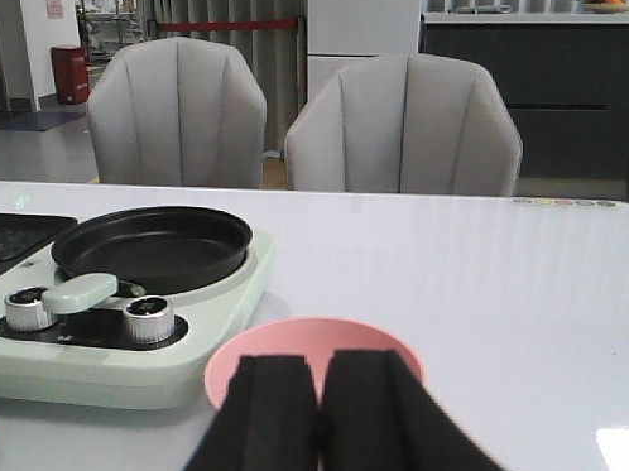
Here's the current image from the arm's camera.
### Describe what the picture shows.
A dark gripper reaches over a pink bowl on a white table, beside a pale green cooking appliance with a black pan, with two light grey chairs behind the table.

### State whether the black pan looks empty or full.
The black pan looks empty.

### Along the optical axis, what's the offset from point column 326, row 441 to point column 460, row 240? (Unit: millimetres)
648 mm

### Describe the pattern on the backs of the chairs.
Vertical seams or channels

